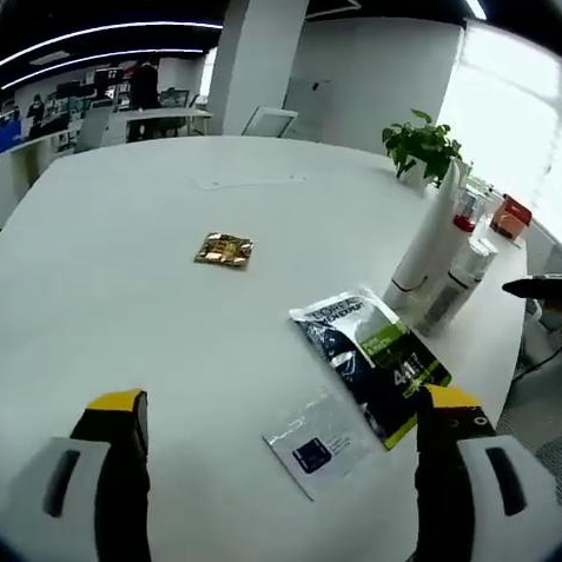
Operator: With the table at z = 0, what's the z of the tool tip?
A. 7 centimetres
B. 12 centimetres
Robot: A. 7 centimetres
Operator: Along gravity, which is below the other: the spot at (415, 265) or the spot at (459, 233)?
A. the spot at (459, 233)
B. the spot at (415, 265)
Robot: B. the spot at (415, 265)
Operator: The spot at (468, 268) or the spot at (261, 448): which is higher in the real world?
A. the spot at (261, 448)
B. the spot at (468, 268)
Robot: B. the spot at (468, 268)
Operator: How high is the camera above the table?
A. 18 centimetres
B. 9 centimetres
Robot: A. 18 centimetres
